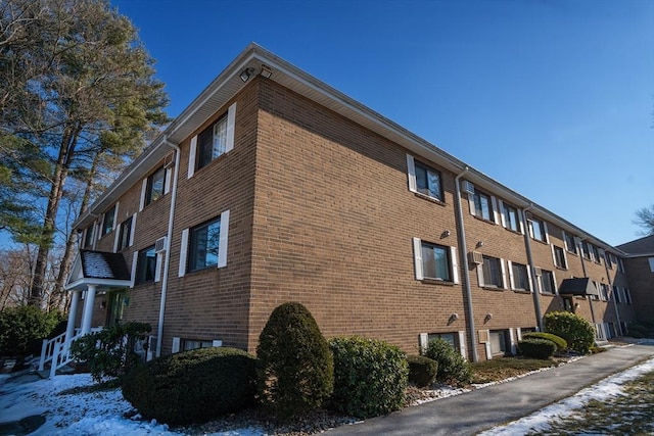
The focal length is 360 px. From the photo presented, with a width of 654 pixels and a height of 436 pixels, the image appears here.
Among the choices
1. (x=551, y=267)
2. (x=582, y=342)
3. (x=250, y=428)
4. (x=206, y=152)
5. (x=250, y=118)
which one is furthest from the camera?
(x=551, y=267)

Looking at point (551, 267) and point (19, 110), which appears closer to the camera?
point (19, 110)

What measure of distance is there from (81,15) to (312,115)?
15.6 meters

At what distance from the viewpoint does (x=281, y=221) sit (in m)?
7.23

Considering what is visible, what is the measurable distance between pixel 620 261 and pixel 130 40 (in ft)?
133

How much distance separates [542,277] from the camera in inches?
694

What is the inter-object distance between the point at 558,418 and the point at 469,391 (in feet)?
7.20

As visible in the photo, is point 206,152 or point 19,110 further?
point 19,110

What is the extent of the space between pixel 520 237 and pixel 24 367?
828 inches

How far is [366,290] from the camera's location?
8.43 meters

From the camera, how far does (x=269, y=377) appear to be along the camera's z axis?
5168mm

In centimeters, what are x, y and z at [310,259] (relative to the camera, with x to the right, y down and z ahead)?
(-35, 87, 748)

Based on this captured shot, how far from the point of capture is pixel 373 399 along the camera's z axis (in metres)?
5.78

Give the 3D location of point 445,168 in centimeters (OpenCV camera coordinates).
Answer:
(417, -173, 1275)

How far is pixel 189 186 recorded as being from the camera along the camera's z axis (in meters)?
9.64

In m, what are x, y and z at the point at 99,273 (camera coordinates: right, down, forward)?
(-7.38, 1.79, 11.73)

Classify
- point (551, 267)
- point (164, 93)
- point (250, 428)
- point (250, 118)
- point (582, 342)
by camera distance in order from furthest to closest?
point (164, 93) → point (551, 267) → point (582, 342) → point (250, 118) → point (250, 428)

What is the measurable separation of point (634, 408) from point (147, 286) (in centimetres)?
1144

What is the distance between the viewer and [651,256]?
3020cm

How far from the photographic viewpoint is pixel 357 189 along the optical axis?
29.6 feet

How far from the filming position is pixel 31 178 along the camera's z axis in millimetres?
18750

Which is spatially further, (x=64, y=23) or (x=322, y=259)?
(x=64, y=23)

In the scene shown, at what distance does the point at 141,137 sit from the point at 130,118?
171cm
